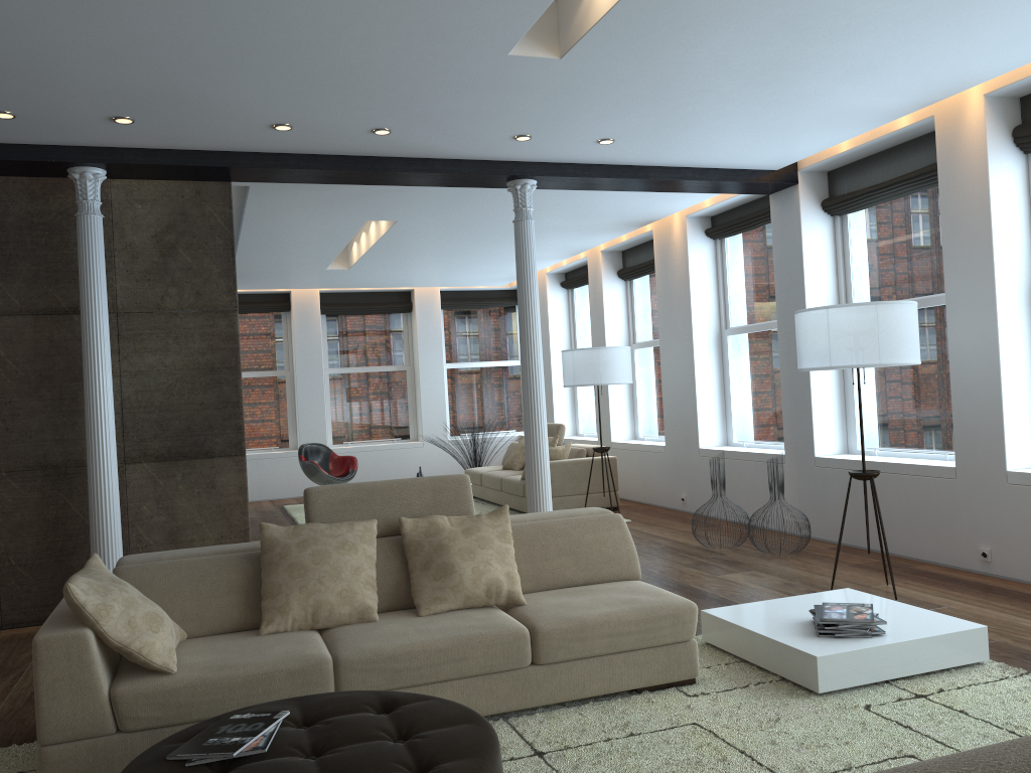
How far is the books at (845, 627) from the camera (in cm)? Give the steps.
Edge pixels: (814, 625), (884, 629)
True span ≈ 31.0 cm
Apparent span = √((884 − 814)² + (629 − 625)²) = 70 px
Focal length ≈ 890 px
Distance = focal length × true span / apparent span = 890 × 31.0 / 70 = 394.1 cm
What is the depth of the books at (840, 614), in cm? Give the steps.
Edge pixels: (814, 612), (874, 614)
True span ≈ 26.7 cm
Apparent span = √((874 − 814)² + (614 − 612)²) = 60 px
Distance = focal length × true span / apparent span = 890 × 26.7 / 60 = 396.1 cm
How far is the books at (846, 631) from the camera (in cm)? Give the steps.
Edge pixels: (815, 630), (878, 631)
True span ≈ 28.4 cm
Apparent span = √((878 − 815)² + (631 − 630)²) = 63 px
Distance = focal length × true span / apparent span = 890 × 28.4 / 63 = 401.2 cm
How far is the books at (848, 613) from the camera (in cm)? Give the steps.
Edge pixels: (815, 609), (873, 611)
True span ≈ 26.0 cm
Apparent span = √((873 − 815)² + (611 − 609)²) = 58 px
Distance = focal length × true span / apparent span = 890 × 26.0 / 58 = 399.0 cm
